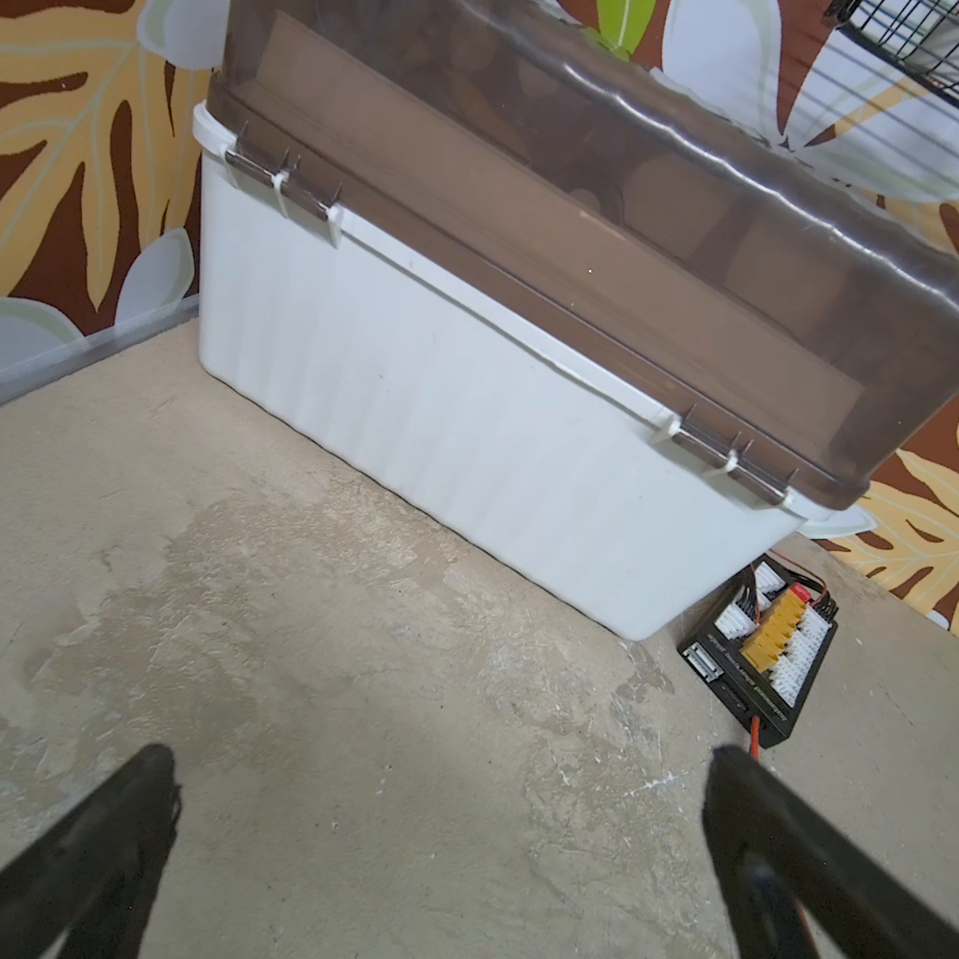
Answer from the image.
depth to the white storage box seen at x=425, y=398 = 266 millimetres
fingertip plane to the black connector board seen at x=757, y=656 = 184 millimetres
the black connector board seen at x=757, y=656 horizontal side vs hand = right
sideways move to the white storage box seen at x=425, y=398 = left by 4 millimetres
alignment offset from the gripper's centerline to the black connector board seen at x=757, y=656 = right by 197 millimetres, then down by 153 millimetres
